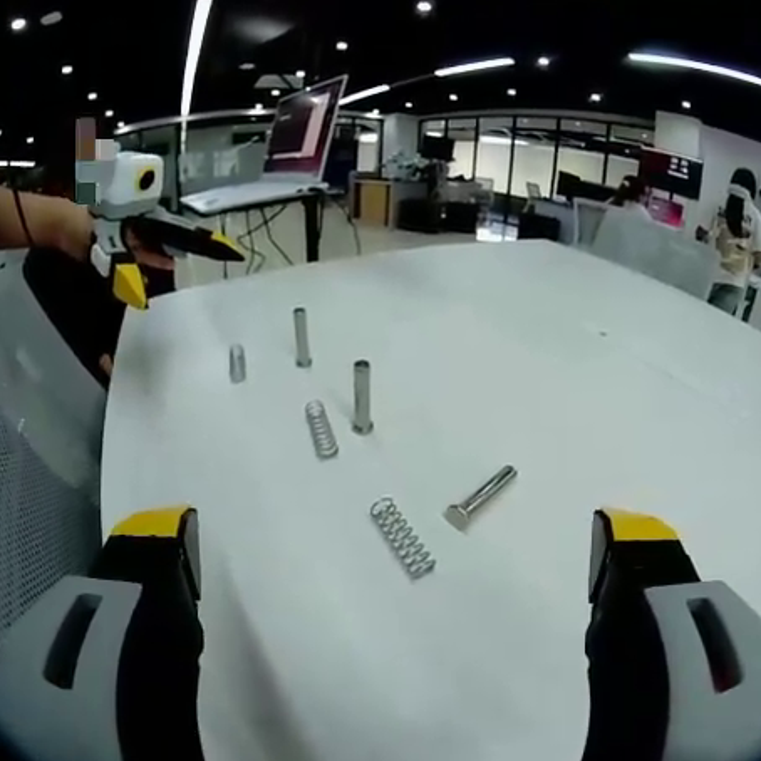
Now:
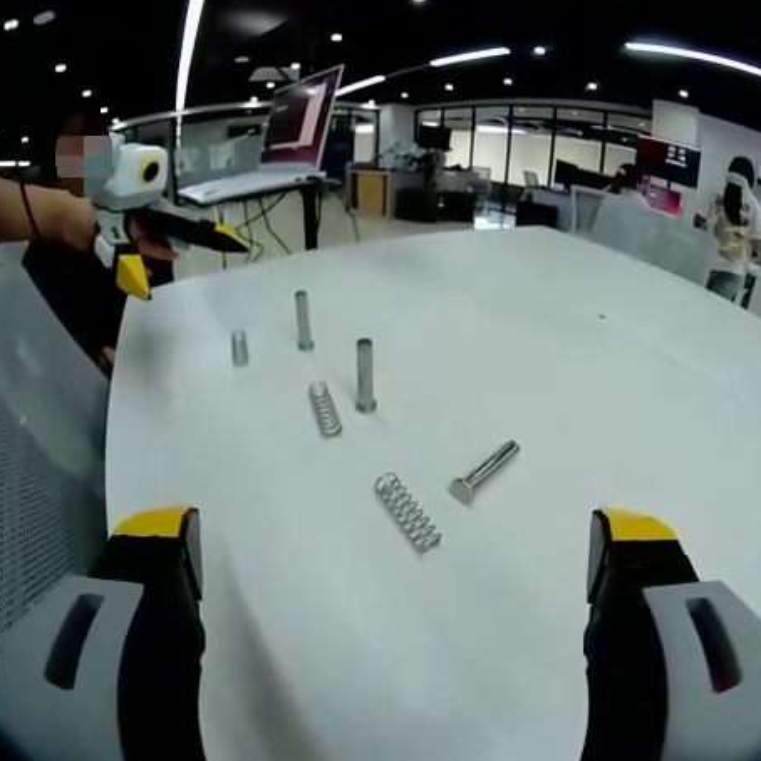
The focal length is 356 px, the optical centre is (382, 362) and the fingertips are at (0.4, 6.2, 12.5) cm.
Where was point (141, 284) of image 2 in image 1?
[138, 293]
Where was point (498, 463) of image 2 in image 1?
[495, 488]
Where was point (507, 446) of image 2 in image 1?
[504, 471]
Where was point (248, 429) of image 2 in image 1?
[245, 447]
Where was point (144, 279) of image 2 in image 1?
[142, 288]
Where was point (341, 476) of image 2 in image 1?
[336, 499]
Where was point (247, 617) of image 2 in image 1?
[246, 628]
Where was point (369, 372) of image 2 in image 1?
[366, 394]
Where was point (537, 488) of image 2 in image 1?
[534, 512]
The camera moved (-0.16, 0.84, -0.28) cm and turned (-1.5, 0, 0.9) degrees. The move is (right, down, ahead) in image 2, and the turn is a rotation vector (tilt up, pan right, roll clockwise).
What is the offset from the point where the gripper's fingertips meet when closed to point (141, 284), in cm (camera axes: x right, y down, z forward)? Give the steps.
In image 1: (138, 293)
Lens distortion: too large to triangulate
Depth by eye ≈ 23.5 cm
Right of the camera ≈ -19.5 cm
Down from the camera ≈ -6.3 cm
Offset = (right, down, depth) − fingertips = (-19.5, -6.3, 23.5) − (0.4, 6.2, 12.5) = (-19.9, -12.5, 11.0) cm
If I closed now, would that point be between the fingertips? no
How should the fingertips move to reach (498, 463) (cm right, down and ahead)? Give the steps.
In image 1: (495, 488)
Lens distortion: too large to triangulate
Depth by eye ≈ 22.0 cm
Right of the camera ≈ 7.7 cm
Down from the camera ≈ 6.7 cm
Offset = (right, down, depth) − fingertips = (7.7, 6.7, 22.0) − (0.4, 6.2, 12.5) = (7.3, 0.5, 9.5) cm
If I closed now, would that point be between the fingertips? no
